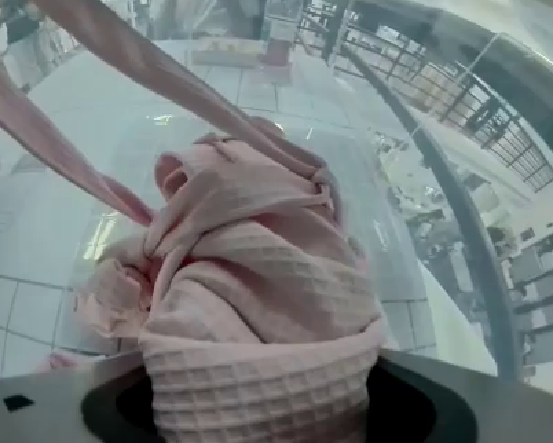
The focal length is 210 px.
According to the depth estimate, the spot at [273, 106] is 34 cm from the camera.
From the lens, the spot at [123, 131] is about 24 cm away.
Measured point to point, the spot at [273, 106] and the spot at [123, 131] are 24 cm apart.
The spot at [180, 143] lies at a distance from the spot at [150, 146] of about 4 cm.
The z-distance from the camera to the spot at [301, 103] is 37 cm.
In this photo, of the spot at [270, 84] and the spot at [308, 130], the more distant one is the spot at [270, 84].
